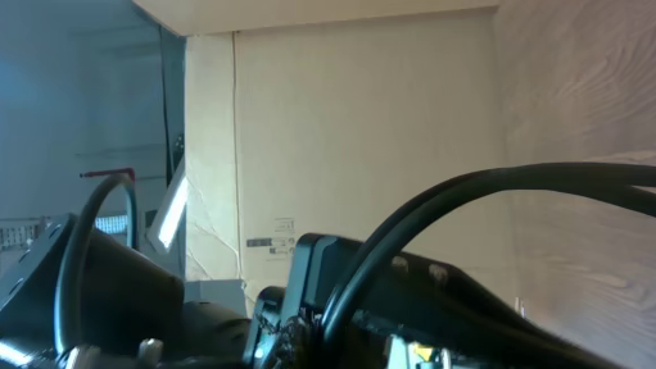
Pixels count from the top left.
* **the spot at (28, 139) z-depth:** 282 cm.
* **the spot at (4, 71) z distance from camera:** 269 cm.
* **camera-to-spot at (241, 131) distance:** 112 cm.
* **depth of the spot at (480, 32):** 102 cm.
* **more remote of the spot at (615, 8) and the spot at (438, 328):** The spot at (615, 8).
